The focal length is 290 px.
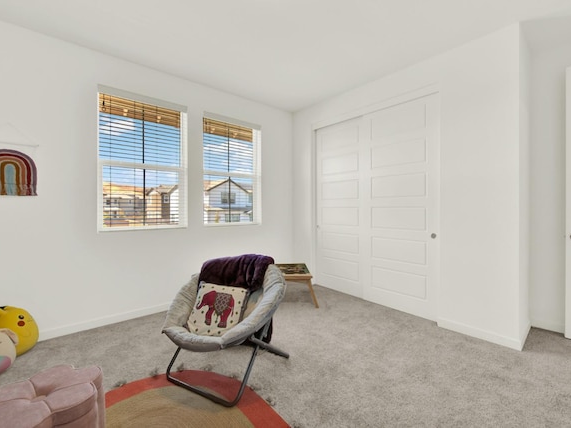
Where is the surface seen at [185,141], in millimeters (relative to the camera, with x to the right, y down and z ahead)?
(-1189, -866, 3512)

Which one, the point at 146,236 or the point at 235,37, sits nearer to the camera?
the point at 235,37

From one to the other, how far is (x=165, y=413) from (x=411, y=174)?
3.00 metres

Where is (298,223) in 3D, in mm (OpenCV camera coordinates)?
(215, 151, 4601)

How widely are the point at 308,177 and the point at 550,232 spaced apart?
9.41 feet

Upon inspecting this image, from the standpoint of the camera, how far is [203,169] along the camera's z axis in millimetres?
3664

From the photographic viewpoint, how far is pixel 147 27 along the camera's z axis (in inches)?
99.4

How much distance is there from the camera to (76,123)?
2.83 meters

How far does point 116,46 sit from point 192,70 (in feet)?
2.39

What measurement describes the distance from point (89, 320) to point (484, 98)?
13.9 ft

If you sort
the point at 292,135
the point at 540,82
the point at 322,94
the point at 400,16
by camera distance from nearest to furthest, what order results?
the point at 400,16
the point at 540,82
the point at 322,94
the point at 292,135

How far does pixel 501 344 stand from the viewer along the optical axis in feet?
7.96

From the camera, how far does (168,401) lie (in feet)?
5.86

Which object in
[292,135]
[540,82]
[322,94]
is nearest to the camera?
[540,82]

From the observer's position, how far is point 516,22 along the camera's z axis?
2.33 meters

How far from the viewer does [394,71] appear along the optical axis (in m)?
3.22

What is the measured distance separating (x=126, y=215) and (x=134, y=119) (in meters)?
1.04

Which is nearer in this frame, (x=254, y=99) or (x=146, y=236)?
(x=146, y=236)

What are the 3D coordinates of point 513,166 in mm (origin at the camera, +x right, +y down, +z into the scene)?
(1928, -401, 2384)

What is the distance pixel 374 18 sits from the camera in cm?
235

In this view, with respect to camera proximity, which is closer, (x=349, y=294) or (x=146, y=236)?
(x=146, y=236)

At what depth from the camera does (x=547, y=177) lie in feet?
8.83

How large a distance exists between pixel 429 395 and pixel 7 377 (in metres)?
2.85
